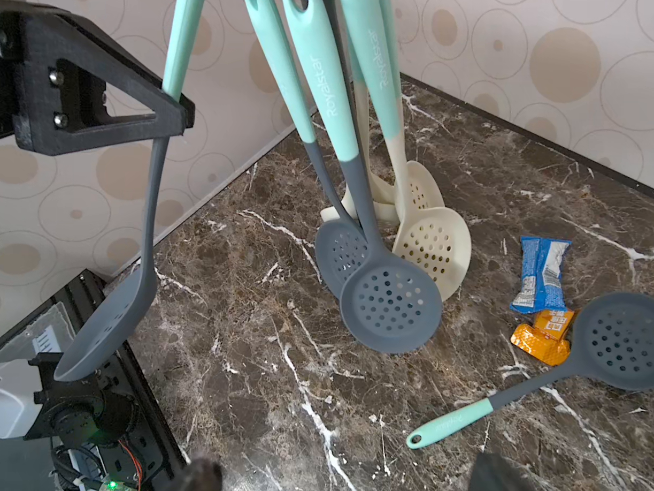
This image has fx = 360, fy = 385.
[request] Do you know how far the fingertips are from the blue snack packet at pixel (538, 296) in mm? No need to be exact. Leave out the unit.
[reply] 428
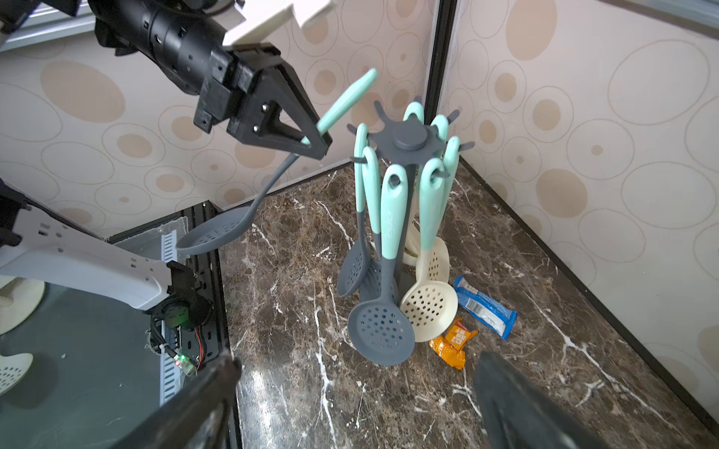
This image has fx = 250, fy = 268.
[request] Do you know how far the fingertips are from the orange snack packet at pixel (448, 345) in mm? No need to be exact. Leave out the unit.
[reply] 447
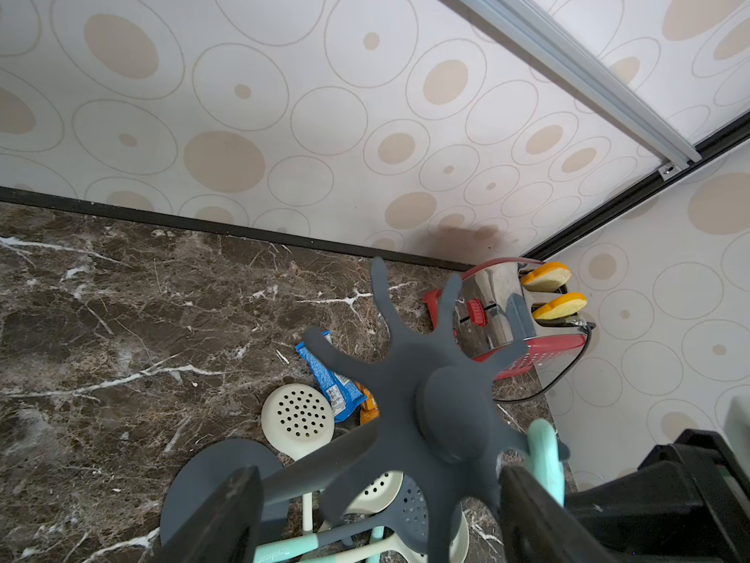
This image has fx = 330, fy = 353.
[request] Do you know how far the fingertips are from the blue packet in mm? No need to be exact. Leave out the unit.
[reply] 417
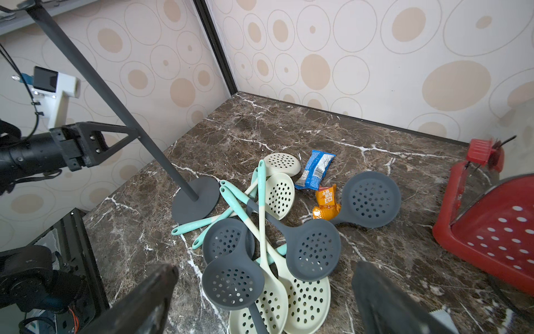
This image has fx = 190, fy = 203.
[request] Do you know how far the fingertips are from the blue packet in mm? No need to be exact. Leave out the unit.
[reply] 365
